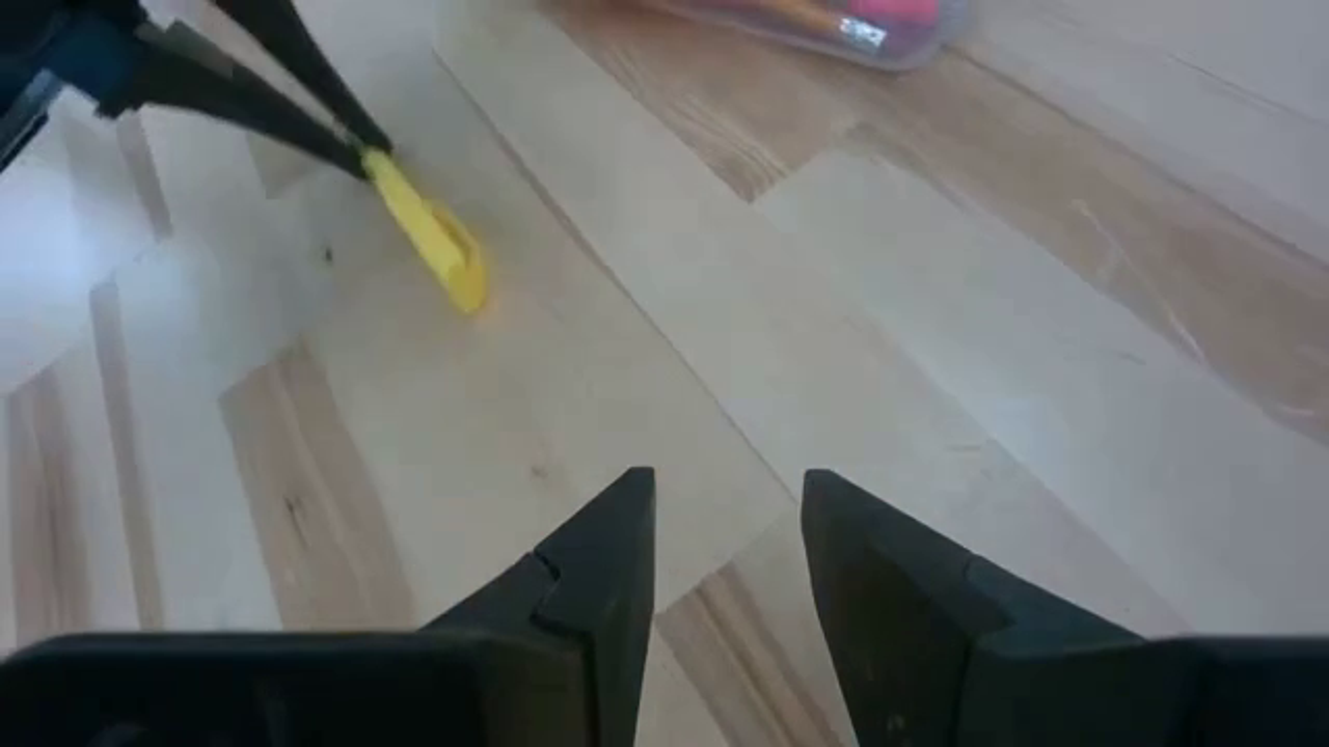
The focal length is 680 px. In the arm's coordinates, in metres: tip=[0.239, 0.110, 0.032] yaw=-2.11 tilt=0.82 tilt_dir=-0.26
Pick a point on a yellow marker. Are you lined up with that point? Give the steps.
Yellow marker: pixel (441, 237)
Where the gripper would land if lowered straight down: (779, 550)
Error right in the image ≈ -0.101 m
Error up in the image ≈ 0.102 m
Image right, in the arm's axes = (cos(yaw), sin(yaw)) = (cos(-2.11), sin(-2.11)) = (-0.513, -0.858)
Image up, in the arm's axes = (-sin(yaw), cos(yaw)) = (0.858, -0.513)
Move = error right × image right + error up × image up = -0.101 × (-0.513, -0.858) + 0.102 × (0.858, -0.513) = (0.139, 0.034) m
Goal = tip + move = (0.239, 0.110) + (0.139, 0.034) = (0.378, 0.144) m
Distance to move = √(0.139² + 0.034²) = 0.143 m
Lined up (within 0.02 m)? 0.143 ≥ 0.02, so no
